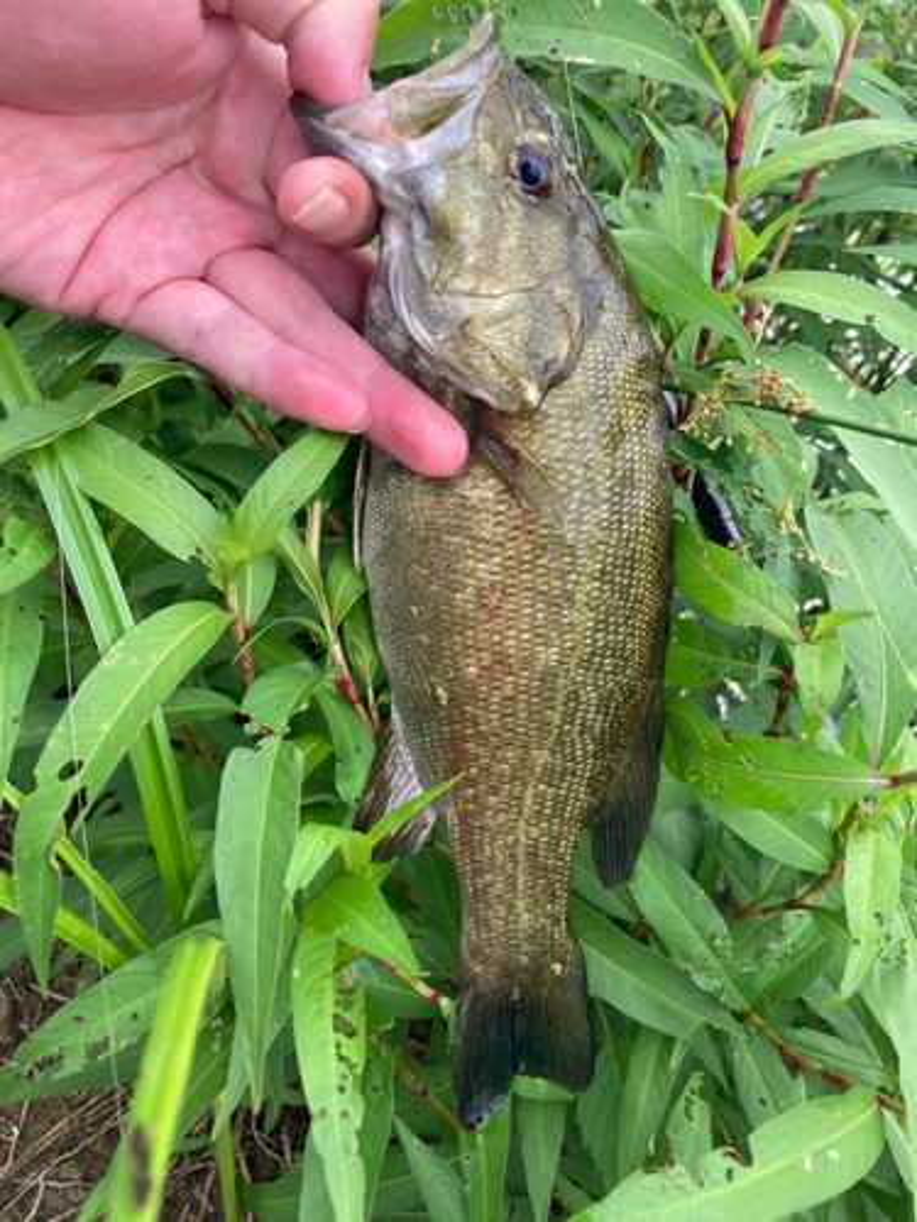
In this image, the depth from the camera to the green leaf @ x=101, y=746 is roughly 30.8cm.
